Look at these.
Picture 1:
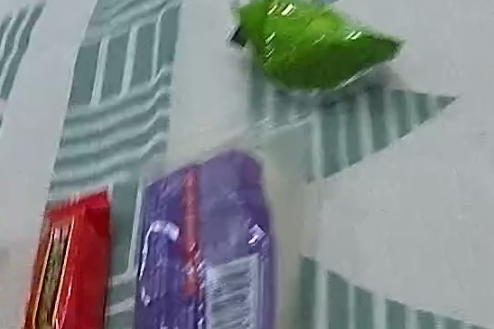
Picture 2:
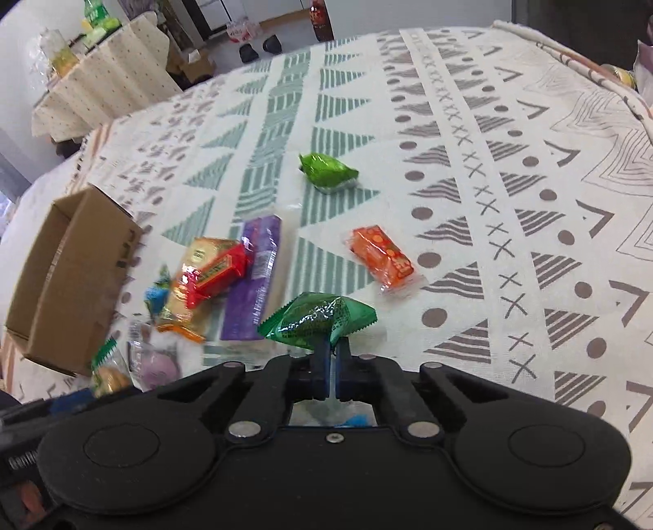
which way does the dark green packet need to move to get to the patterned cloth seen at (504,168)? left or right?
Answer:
Right
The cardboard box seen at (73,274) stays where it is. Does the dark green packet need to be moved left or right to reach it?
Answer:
Left
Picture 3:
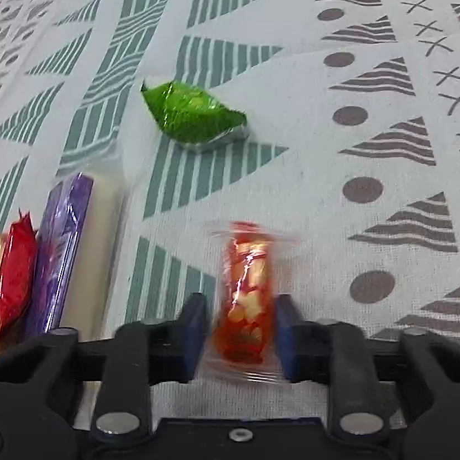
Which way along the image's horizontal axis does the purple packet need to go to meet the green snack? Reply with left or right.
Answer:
Right
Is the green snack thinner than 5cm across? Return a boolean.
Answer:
True
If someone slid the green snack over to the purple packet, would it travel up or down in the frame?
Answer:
Down
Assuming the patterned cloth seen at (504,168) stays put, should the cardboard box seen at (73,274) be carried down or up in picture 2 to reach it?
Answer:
Up
